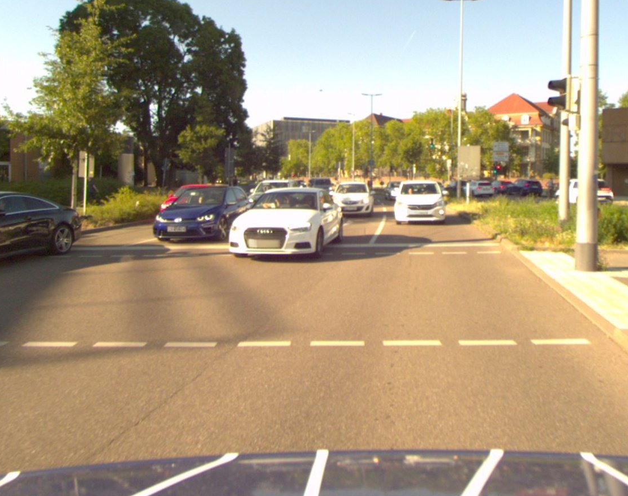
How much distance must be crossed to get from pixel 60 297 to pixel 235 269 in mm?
3083

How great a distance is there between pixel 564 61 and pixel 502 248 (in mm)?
6007

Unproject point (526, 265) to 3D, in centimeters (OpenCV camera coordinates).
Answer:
(396, 30, 961)

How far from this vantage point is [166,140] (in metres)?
46.8

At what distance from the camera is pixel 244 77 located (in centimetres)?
4729

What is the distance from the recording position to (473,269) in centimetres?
932

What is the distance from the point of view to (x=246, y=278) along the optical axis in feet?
29.8

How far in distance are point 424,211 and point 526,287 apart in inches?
371

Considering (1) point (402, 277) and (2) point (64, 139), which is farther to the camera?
(2) point (64, 139)

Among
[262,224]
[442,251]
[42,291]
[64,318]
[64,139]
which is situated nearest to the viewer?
[64,318]

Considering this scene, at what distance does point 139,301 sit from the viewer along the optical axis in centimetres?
758

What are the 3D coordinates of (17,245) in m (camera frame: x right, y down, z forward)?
(-5.81, -0.09, 10.27)

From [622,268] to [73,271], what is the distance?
1038cm

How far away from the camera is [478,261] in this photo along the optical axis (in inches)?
403

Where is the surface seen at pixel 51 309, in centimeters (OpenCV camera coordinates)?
(-357, 81, 721)

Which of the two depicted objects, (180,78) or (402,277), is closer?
(402,277)

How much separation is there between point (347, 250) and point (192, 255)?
11.8ft

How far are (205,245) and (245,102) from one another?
123 feet

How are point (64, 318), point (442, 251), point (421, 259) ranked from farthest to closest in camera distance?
1. point (442, 251)
2. point (421, 259)
3. point (64, 318)

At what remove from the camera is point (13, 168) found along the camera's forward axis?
32611 millimetres

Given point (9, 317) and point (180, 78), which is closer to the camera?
point (9, 317)

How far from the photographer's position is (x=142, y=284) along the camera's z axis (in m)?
8.74

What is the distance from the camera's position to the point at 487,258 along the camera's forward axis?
10.7 m
